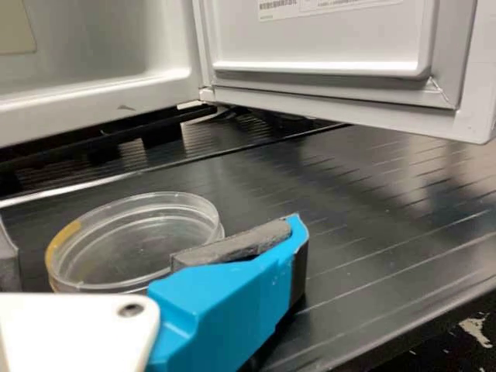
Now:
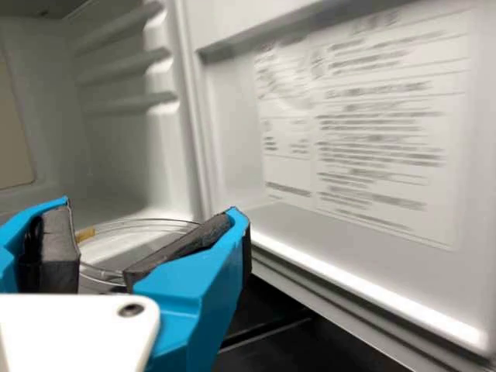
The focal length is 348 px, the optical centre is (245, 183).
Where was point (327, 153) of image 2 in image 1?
out of view
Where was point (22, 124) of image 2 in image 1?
out of view
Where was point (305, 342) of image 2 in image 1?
[288, 148]
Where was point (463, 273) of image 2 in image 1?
[407, 17]
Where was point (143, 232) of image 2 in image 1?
[146, 80]
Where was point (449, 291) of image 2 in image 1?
[397, 38]
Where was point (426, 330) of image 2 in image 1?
[379, 80]
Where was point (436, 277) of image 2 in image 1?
[389, 30]
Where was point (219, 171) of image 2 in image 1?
[215, 14]
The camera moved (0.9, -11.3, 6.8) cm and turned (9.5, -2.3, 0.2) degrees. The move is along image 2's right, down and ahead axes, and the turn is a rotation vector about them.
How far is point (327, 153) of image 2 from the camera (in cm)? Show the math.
Match in image 1: out of view, so can't triangulate
Depth by eye: about 22.9 cm
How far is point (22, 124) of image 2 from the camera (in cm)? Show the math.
Match in image 1: out of view, so can't triangulate
Depth by eye: about 52.0 cm
